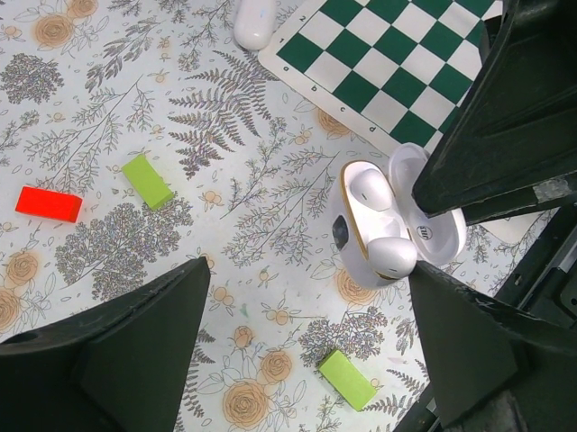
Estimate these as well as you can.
The distance from the camera to pixel [411, 383] is 34 centimetres.
The distance from the camera to pixel [472, 384] is 9 centimetres.
The distance from the camera to pixel [262, 175] is 39 centimetres.
The distance from the camera to pixel [515, 352] is 7 centimetres.
The distance from the camera to pixel [152, 320] is 10 centimetres.
The distance from the camera to pixel [95, 391] is 8 centimetres.
